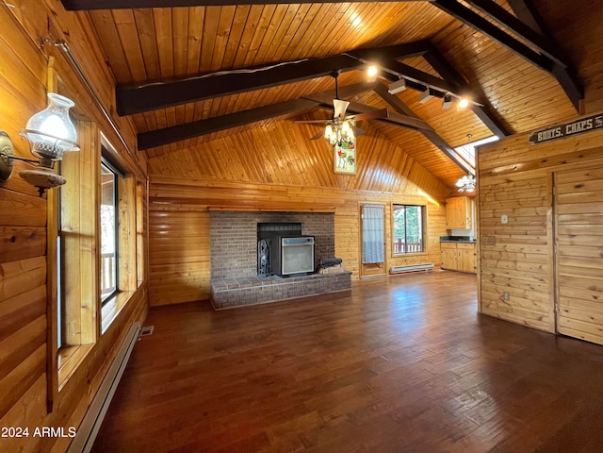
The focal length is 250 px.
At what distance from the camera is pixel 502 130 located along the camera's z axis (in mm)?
4129

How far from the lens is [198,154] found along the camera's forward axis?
5.11 m

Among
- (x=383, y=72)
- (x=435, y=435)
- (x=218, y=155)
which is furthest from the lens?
(x=218, y=155)

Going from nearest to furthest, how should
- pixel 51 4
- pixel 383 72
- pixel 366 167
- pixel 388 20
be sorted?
pixel 51 4 < pixel 388 20 < pixel 383 72 < pixel 366 167

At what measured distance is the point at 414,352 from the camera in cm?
294

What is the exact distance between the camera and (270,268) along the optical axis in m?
5.68

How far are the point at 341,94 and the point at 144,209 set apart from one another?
4159 millimetres

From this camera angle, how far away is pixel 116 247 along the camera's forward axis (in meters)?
3.27

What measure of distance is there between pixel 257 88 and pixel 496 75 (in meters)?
3.87

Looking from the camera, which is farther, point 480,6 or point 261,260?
point 261,260

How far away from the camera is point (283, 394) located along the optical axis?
7.27 feet

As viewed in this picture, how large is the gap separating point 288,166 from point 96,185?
4.53 meters

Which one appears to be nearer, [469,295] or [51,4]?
[51,4]

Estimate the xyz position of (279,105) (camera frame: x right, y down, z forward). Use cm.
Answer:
(-38, -208, 427)

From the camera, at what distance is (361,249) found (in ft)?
23.5

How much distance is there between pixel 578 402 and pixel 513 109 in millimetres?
3952

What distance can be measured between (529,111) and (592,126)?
2.76ft

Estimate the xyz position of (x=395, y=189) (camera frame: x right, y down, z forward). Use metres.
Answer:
(2.94, -1.17, 7.81)

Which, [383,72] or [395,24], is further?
[383,72]

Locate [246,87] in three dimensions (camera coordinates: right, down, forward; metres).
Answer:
(-0.62, -1.56, 2.80)

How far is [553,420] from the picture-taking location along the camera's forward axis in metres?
1.91

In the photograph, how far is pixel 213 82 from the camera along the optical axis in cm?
266

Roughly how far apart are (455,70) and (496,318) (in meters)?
4.25
